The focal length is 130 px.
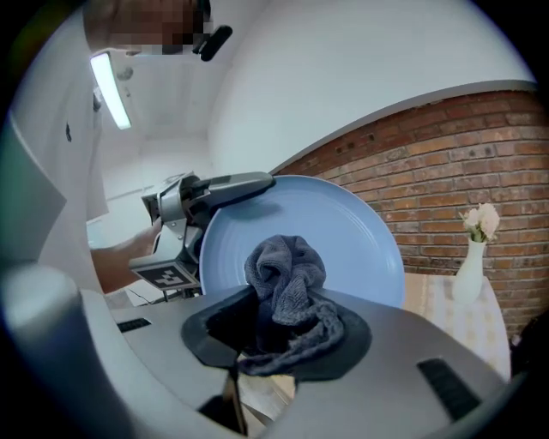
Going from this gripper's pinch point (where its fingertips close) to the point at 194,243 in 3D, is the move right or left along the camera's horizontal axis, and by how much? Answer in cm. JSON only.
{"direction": "left", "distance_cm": 7.9}

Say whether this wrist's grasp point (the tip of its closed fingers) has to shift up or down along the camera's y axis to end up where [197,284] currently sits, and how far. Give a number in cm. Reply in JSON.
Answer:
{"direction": "down", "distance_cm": 2.1}

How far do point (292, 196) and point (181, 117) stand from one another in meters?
3.438

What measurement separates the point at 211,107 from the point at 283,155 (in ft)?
8.626

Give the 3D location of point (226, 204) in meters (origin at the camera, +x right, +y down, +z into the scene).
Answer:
(-0.060, -0.018, 0.155)

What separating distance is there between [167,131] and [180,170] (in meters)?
1.027

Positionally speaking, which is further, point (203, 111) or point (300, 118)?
point (203, 111)

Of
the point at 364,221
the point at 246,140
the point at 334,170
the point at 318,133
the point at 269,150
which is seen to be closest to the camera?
the point at 364,221

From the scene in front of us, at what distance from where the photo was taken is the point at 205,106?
78.38 inches

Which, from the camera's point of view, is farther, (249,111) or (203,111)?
(203,111)

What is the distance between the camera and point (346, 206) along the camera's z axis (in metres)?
0.190

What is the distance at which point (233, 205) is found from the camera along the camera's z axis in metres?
0.167

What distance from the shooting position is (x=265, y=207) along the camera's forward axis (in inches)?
7.47

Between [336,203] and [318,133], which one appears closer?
[336,203]

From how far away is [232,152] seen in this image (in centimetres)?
167.9

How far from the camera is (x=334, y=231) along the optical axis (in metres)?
0.183

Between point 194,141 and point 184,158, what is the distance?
530mm

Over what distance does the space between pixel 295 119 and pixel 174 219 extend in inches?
35.46

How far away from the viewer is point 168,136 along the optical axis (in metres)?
2.286

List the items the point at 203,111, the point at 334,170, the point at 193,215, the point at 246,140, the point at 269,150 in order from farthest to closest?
the point at 203,111 → the point at 246,140 → the point at 269,150 → the point at 334,170 → the point at 193,215

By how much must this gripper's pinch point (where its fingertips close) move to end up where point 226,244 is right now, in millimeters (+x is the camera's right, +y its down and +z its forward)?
(-52, -22, 43)

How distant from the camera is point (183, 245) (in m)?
0.115

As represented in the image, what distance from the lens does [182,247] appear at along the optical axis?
113mm

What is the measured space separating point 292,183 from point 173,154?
3.558 meters

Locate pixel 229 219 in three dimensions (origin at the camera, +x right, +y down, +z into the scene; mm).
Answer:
(-58, 0, 160)

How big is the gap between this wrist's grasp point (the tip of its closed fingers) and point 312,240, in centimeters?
10.0

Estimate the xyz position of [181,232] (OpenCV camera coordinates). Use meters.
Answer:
(-0.101, 0.015, 0.121)
